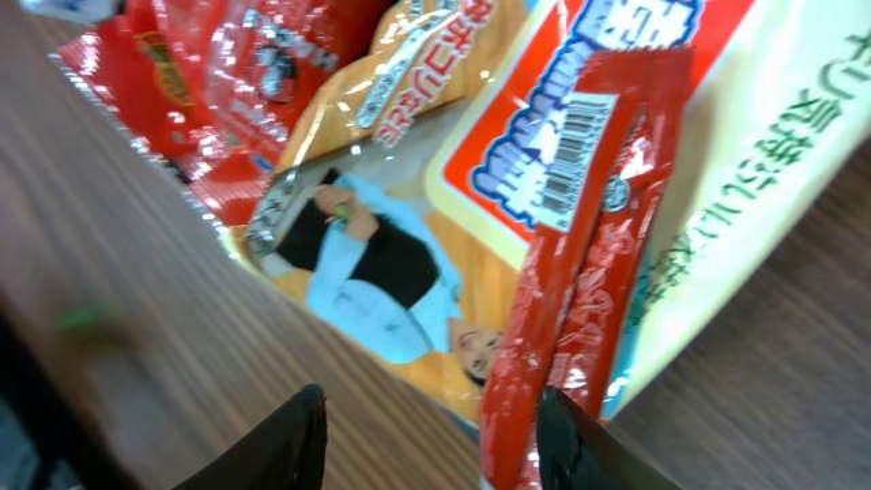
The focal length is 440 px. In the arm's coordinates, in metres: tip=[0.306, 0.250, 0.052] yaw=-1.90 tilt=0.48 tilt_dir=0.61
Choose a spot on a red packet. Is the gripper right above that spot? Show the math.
Red packet: pixel (603, 102)
Where the gripper would land: (480, 345)
Gap right in the image: about 0.030 m
Gap up in the image: about 0.066 m
Image right, in the arm's axes = (cos(yaw), sin(yaw)) = (cos(-1.90), sin(-1.90)) = (-0.323, -0.946)
Image up, in the arm's axes = (-sin(yaw), cos(yaw)) = (0.946, -0.323)
Move = gap right * image right + gap up * image up = 0.030 * (-0.323, -0.946) + 0.066 * (0.946, -0.323) = (0.053, -0.050) m
Target = tip + move = (0.306, 0.250) + (0.053, -0.050) = (0.359, 0.200) m
Distance to move = sqrt(0.053^2 + (-0.050)^2) = 0.073 m
Lined up (within 0.02 m)? 0.073 >= 0.02, so no
